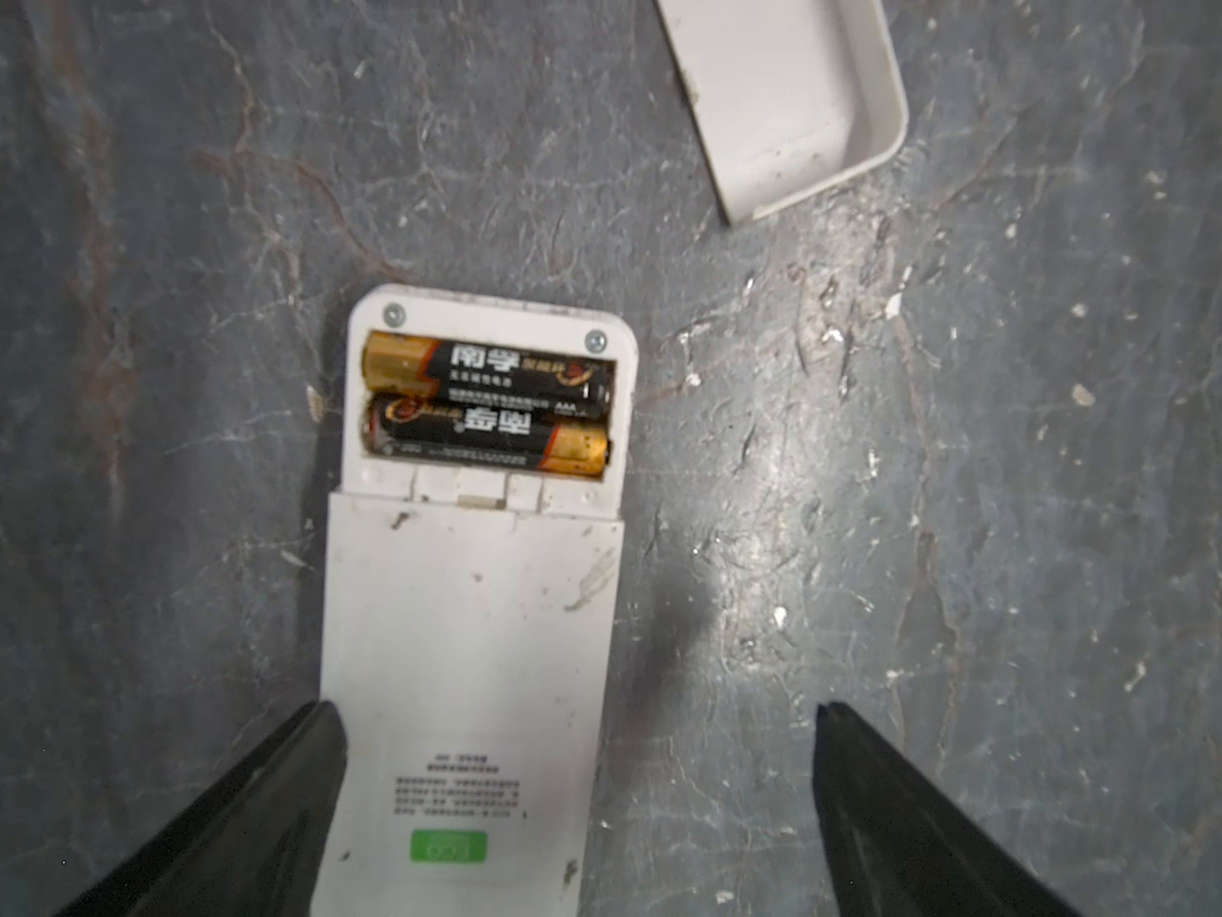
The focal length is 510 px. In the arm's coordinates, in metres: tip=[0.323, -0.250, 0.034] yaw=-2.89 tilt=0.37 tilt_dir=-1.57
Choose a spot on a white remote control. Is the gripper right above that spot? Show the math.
White remote control: pixel (467, 635)
Where the gripper would land: (566, 712)
Offset right in the image ≈ -0.020 m
Offset up in the image ≈ 0.016 m
Image right, in the arm's axes = (cos(yaw), sin(yaw)) = (cos(-2.89), sin(-2.89)) = (-0.969, -0.249)
Image up, in the arm's axes = (-sin(yaw), cos(yaw)) = (0.249, -0.969)
Move = offset right * image right + offset up * image up = -0.020 * (-0.969, -0.249) + 0.016 * (0.249, -0.969) = (0.023, -0.011) m
Goal = tip + move = (0.323, -0.250) + (0.023, -0.011) = (0.346, -0.261) m
Length of the move = sqrt(0.023^2 + (-0.011)^2) = 0.025 m
Lined up (within 0.02 m)? 0.025 >= 0.02, so no
